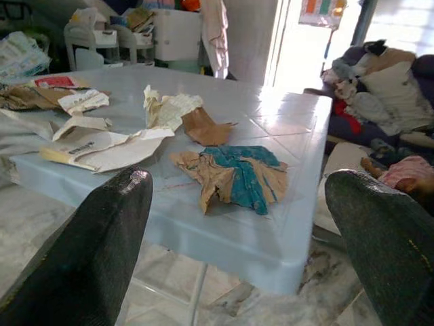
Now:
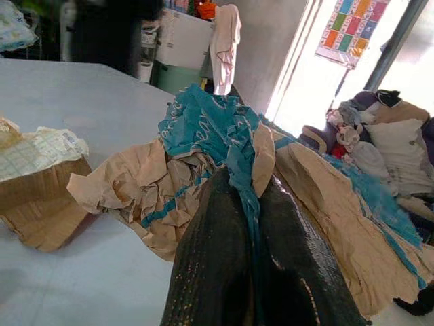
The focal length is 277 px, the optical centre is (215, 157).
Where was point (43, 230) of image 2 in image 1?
[209, 139]
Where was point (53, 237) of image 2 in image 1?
[217, 140]
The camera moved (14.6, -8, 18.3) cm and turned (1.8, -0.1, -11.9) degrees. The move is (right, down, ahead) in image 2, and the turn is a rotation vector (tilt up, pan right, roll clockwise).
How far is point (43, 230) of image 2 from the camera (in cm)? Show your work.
Same point in image 1: (209, 139)
Lens distortion: small
Corrected for the turn = (209, 139) rotated by (-1.8, 0.1, 11.9) degrees = (212, 147)
Shift in x = 212 - 43 = 169 px
Pixels from centre = 212 - 215 = -3 px
Depth = (focal length * move right - pixels from centre * move ahead) / shift = (277 * 14.6 - (-3) * 18.3) / 169 = (4044.2 - (-54.9)) / 169 = 4099.1 / 169 = 24.3 cm
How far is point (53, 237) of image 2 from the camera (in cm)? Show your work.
Same point in image 1: (217, 140)
Lens distortion: small
Corrected for the turn = (217, 140) rotated by (-1.8, 0.1, 11.9) degrees = (220, 149)
Shift in x = 220 - 53 = 167 px
Pixels from centre = 220 - 215 = 5 px
Depth = (focal length * move right - pixels from centre * move ahead) / shift = (277 * 14.6 - 5 * 18.3) / 167 = (4044.2 - 91.5) / 167 = 3952.7 / 167 = 23.7 cm
